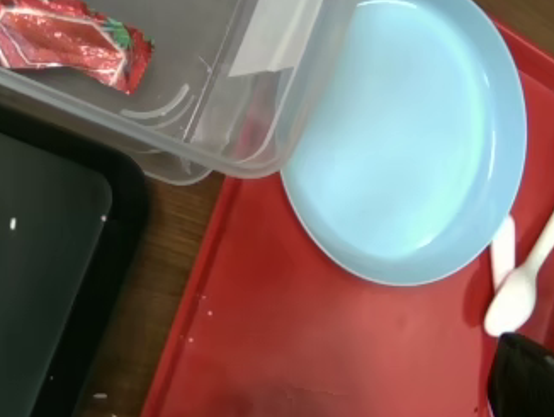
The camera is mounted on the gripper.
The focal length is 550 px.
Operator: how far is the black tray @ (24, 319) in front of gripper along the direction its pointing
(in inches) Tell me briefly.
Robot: That'd be 5.3 in.
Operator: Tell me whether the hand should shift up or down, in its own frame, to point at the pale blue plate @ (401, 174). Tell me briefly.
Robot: Move down.
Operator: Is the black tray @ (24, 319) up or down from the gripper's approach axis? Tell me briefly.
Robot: Move the gripper down.
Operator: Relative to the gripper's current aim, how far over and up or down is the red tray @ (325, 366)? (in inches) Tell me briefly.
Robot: 2.3 in right and 7.0 in down, roughly.
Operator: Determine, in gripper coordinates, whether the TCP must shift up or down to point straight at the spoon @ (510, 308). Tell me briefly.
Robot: It's down.
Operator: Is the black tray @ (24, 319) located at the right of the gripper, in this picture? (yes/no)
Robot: no
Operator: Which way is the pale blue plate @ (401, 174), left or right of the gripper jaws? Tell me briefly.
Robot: Should be right.
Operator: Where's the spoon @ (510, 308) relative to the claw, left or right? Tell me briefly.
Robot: It's right for the spoon @ (510, 308).
